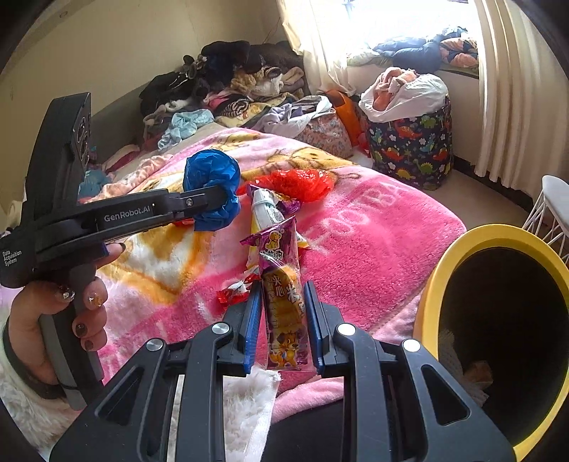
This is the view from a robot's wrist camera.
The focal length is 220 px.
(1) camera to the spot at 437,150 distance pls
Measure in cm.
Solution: Around 83.4 cm.
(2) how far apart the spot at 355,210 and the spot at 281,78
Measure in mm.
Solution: Around 1647 mm.
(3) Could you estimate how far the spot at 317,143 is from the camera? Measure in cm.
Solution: 129.6 cm or so.
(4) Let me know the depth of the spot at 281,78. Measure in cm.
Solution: Somewhere near 141.7 cm.
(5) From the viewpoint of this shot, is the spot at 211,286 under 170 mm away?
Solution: No
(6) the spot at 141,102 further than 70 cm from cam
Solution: Yes
